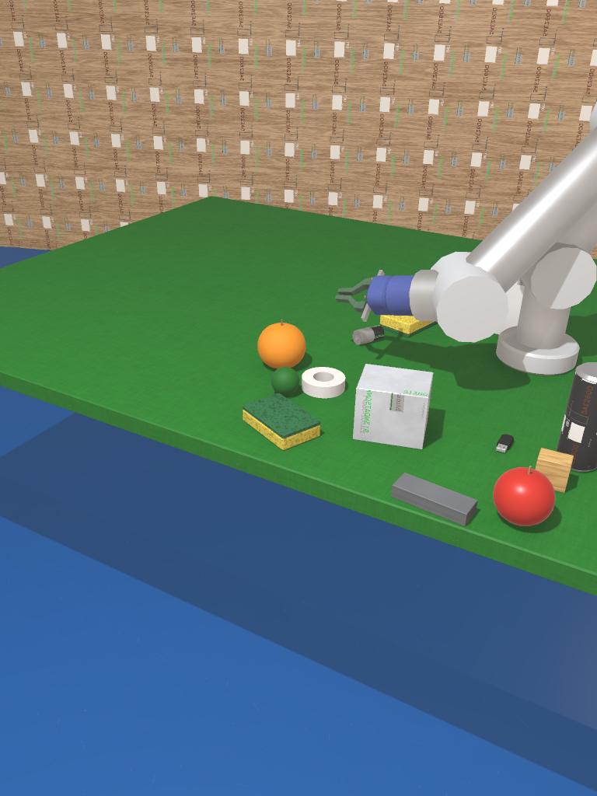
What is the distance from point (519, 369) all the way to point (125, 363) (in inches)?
25.09

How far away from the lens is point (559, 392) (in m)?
1.09

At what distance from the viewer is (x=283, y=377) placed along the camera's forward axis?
104.3 cm

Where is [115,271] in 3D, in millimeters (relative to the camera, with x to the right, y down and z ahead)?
(-394, -272, 1535)

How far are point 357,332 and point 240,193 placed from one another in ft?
8.27

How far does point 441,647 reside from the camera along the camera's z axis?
5.036ft

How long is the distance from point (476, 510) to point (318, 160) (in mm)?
2861

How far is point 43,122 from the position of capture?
139.43 inches

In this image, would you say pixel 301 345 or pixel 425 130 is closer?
pixel 301 345

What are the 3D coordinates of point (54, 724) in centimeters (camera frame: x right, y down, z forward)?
(-46.5, 62.1, 135.6)

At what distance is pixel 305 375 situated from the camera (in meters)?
1.09

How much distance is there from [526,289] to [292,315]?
0.43 metres

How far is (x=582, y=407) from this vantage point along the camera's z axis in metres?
0.87

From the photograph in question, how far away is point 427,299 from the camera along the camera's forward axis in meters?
1.02

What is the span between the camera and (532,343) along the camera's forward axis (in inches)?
45.30

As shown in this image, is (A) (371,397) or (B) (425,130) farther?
(B) (425,130)
